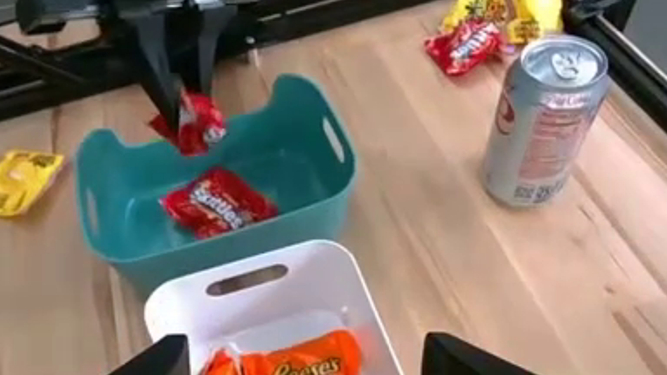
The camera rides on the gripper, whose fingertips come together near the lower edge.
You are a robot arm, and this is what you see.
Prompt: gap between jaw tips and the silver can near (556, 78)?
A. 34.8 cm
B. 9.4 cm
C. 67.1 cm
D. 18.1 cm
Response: A

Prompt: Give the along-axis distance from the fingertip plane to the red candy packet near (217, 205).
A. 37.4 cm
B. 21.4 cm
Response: A

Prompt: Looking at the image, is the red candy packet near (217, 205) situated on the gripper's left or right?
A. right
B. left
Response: B

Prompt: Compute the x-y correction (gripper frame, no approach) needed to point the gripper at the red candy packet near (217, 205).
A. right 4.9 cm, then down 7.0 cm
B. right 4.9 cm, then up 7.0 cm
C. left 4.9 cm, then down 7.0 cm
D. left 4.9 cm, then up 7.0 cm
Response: C

